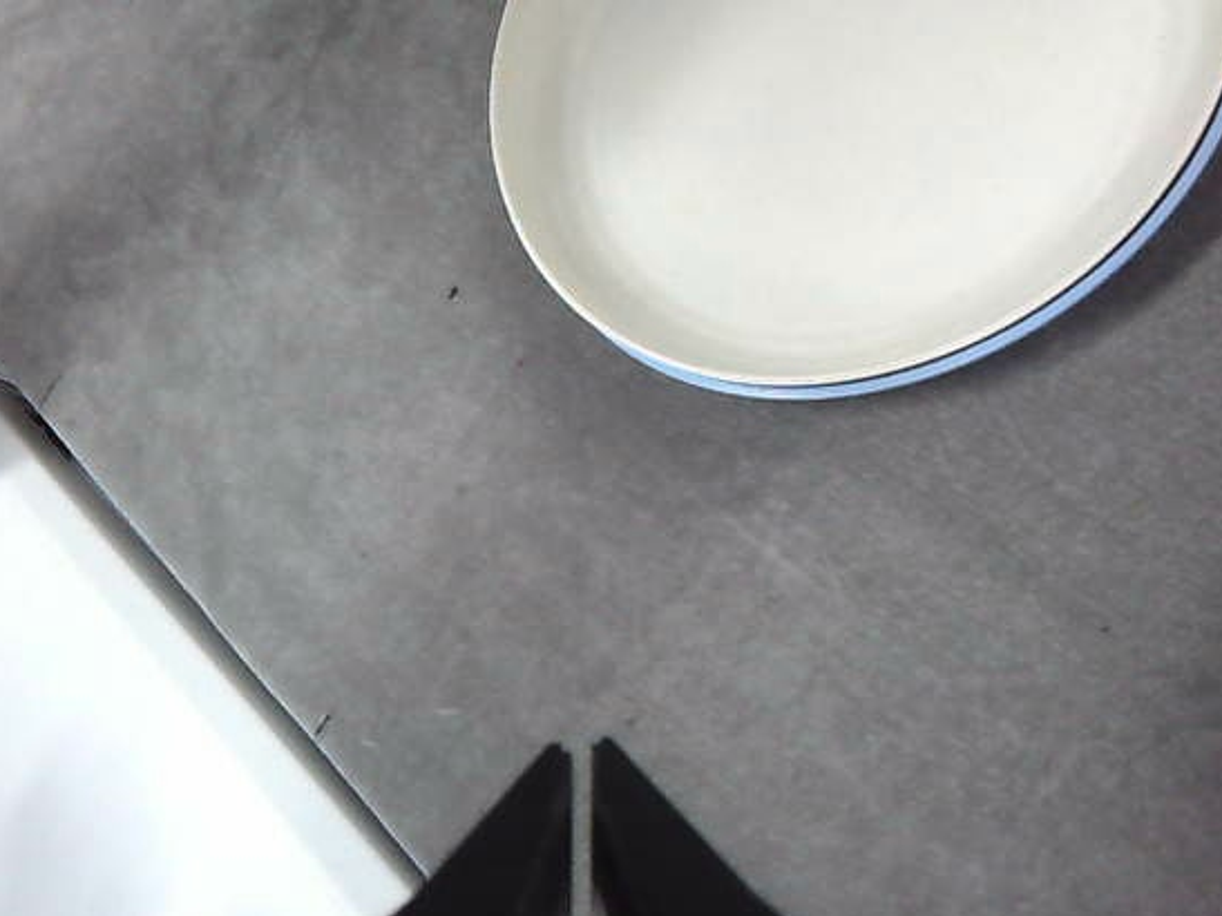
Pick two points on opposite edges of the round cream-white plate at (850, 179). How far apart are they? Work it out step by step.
Physical size ≈ 18.7 cm
Edge pixels: (503, 199), (1182, 199)
Size in pixels = 1182 - 503 = 679 px
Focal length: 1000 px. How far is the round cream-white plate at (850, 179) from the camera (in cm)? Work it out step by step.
Depth = focal length * physical size / size in pixels = 1000 * 18.7 / 679 = 27.5 cm
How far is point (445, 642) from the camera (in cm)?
33.0
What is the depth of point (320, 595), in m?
0.36
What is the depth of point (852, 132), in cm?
29.6
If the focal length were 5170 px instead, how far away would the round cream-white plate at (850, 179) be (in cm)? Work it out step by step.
Depth = focal length * physical size / size in pixels = 5170 * 18.7 / 679 = 142.4 cm
